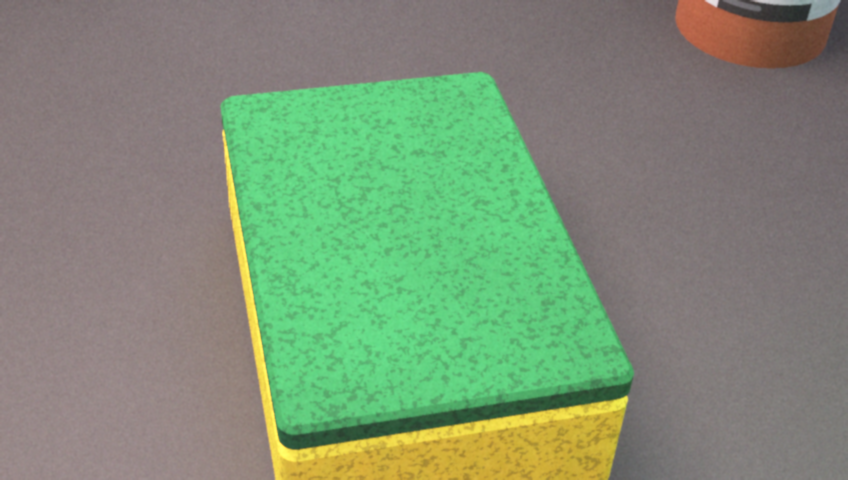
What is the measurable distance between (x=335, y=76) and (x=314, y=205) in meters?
0.097

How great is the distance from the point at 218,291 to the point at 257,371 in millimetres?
27

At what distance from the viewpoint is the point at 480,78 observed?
264mm

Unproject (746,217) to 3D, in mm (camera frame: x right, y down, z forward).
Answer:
(78, -5, 281)

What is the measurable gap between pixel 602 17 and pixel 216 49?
113 millimetres

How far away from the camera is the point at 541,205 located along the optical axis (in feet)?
0.761

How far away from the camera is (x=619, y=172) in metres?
0.292

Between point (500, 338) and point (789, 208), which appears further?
point (789, 208)

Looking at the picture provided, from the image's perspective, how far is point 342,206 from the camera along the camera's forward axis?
0.752ft

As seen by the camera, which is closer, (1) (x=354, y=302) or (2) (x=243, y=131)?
(1) (x=354, y=302)

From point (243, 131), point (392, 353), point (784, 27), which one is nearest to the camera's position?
point (392, 353)

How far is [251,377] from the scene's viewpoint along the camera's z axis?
0.237 metres

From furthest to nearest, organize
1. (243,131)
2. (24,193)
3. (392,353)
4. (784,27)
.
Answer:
(784,27) > (24,193) > (243,131) > (392,353)

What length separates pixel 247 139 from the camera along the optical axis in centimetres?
24.4

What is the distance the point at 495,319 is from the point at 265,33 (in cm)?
15.5

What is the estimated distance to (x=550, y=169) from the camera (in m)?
0.292

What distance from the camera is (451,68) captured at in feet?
1.061

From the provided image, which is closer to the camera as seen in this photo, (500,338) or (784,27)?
(500,338)

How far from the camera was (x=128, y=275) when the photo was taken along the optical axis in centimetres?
25.8

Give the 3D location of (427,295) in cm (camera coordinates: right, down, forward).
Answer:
(0.1, 1.0, 21.2)

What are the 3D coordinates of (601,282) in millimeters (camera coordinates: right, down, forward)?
(40, 10, 262)

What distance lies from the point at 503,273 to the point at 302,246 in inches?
1.50
